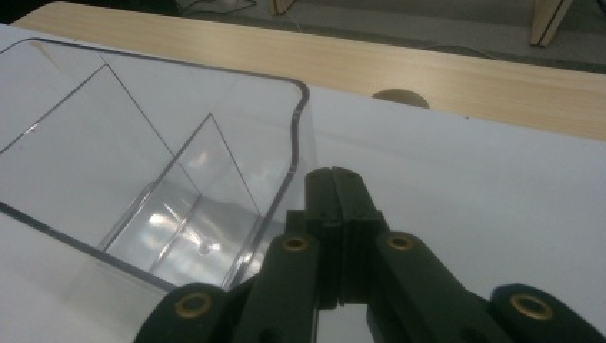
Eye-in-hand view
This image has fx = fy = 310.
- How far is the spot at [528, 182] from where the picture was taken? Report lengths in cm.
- about 17 cm
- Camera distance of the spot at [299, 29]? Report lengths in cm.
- about 153 cm
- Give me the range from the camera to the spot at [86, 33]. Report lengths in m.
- about 0.39 m
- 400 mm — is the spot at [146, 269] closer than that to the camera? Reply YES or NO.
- YES
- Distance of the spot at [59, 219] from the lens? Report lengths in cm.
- about 20 cm
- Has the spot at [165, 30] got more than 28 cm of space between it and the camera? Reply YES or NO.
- YES
